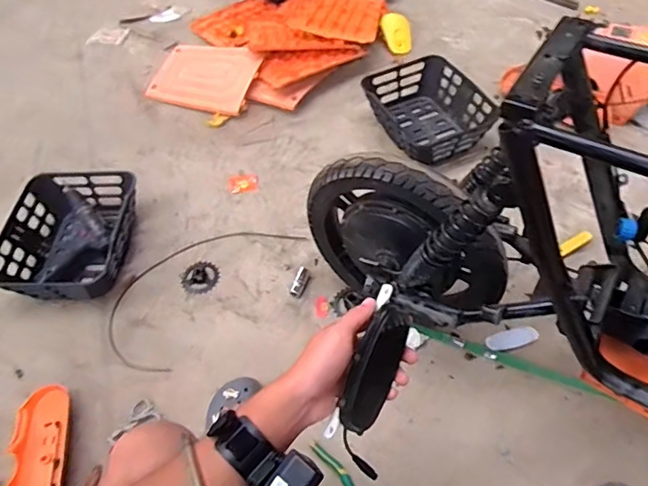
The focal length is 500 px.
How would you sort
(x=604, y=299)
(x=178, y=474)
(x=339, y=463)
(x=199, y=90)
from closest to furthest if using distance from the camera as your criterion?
1. (x=178, y=474)
2. (x=604, y=299)
3. (x=339, y=463)
4. (x=199, y=90)

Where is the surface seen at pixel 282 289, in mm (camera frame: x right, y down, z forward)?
(-93, 104, 1124)

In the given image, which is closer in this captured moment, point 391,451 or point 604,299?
point 604,299

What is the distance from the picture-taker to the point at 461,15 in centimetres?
174.5

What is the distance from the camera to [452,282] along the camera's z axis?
0.888 metres

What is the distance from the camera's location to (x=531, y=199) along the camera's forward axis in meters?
0.556

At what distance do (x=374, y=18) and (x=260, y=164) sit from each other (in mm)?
632

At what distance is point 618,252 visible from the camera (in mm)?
770

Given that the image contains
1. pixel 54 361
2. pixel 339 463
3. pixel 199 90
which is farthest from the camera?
pixel 199 90

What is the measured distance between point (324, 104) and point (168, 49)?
583mm

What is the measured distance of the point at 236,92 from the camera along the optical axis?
4.965 feet

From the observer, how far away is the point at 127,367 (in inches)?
41.12

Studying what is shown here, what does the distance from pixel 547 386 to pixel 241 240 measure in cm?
73.9

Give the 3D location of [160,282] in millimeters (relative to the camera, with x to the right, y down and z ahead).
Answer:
(-377, 92, 1161)

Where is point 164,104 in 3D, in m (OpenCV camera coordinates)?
(-0.488, -0.424, 1.542)

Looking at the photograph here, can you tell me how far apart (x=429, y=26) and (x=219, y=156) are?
874 millimetres

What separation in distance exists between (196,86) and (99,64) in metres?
0.390

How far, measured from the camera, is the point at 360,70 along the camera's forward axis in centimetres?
158.3

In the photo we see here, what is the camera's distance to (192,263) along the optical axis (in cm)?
118.0

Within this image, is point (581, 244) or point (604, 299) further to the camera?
point (581, 244)

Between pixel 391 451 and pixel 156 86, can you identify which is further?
pixel 156 86

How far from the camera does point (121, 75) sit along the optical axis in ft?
5.182

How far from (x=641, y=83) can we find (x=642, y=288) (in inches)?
32.61
